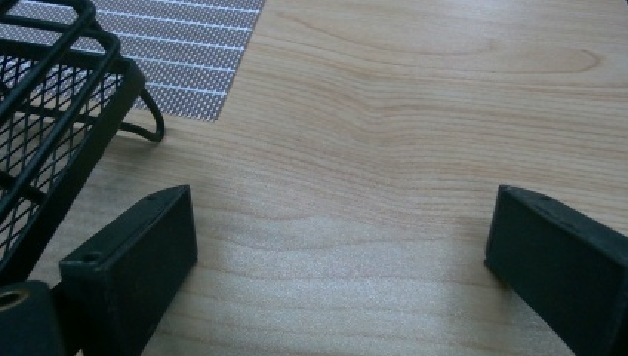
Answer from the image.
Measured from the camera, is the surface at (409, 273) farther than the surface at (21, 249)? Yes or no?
yes

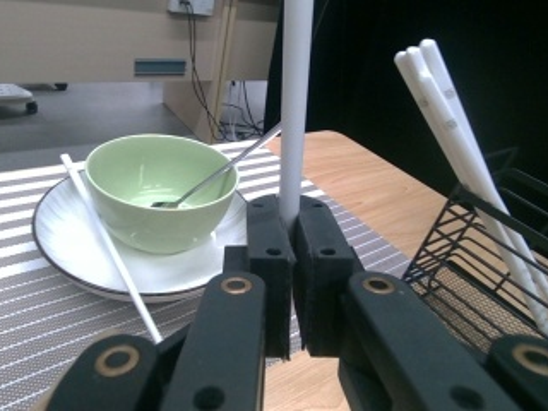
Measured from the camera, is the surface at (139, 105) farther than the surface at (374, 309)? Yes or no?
yes

